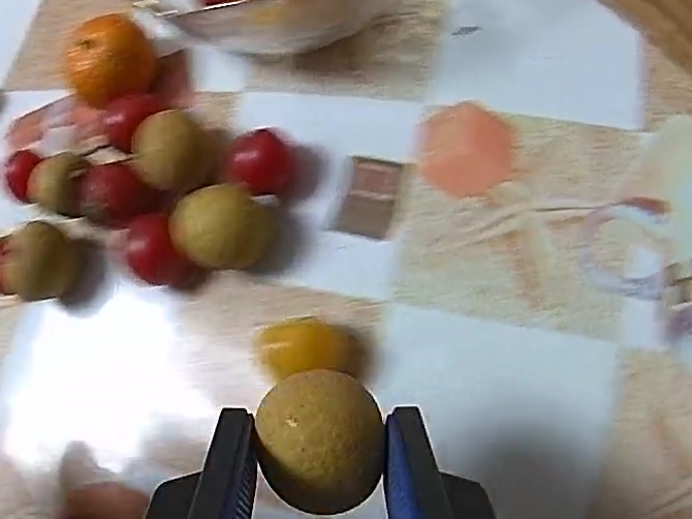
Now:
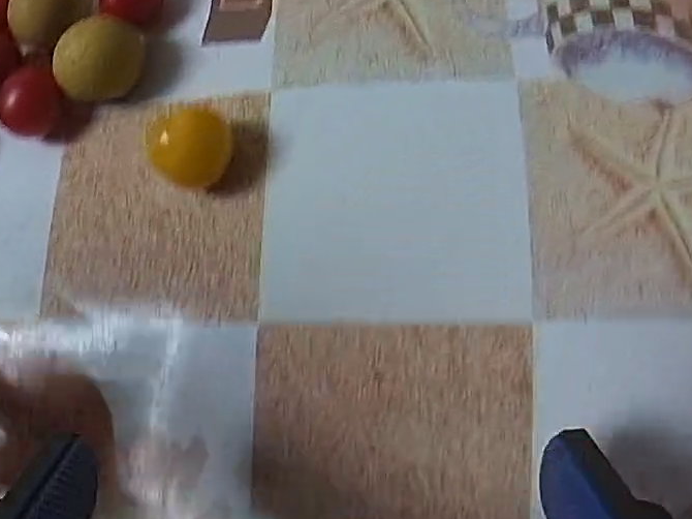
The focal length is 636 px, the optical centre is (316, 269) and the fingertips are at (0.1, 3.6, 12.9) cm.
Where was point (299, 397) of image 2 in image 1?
out of view
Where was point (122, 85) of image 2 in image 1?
[243, 260]
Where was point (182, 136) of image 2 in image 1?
[293, 349]
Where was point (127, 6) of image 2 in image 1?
[258, 176]
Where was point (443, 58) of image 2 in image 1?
[553, 308]
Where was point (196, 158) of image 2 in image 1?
[303, 373]
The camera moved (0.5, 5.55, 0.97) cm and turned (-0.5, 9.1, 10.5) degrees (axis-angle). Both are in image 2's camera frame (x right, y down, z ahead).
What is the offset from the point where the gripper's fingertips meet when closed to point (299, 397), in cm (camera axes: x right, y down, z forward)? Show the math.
Match in image 1: out of view, so can't triangulate
Estimated depth ≈ 14.9 cm
Right of the camera = (x − centre x) × depth / focal length = (299 − 316) × 14.9 / 636 = -0.4 cm
Down from the camera = (y − centre y) × depth / focal length = (397 − 269) × 14.9 / 636 = 3.0 cm
From the fingertips = (right, down, depth) − fingertips = (-0.4, 3.0, 14.9) − (0.1, 3.6, 12.9) = (-0.5, -0.6, 2.0) cm
Is that point where the fingertips would close? no
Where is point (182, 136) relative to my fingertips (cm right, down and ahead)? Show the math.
Match in image 1: (293, 349)
Lens distortion: small
Corrected for the turn = (293, 349) rotated by (0.5, -9.1, -10.5) degrees = (206, 357)
Disparity in y = 357 − 136 = 221 px
Pixels from centre = 357 − 269 = 88 px
Depth = (focal length × move down − pixels from centre × move ahead) / disparity = (636 × 5.55 − 88 × 0.97) / 221 = (3529.8 − 85.36) / 221 = 3444.44 / 221 = 15.6 cm
Right of the camera = (x − centre x) × depth / focal length = (182 − 316) × 15.6 / 636 = -3.3 cm
Down from the camera = (y − centre y) × depth / focal length = (136 − 269) × 15.6 / 636 = -3.3 cm
From the fingertips = (right, down, depth) − fingertips = (-3.3, -3.3, 15.6) − (0.1, 3.6, 12.9) = (-3.4, -6.9, 2.7) cm
Is that point where the fingertips would close? no
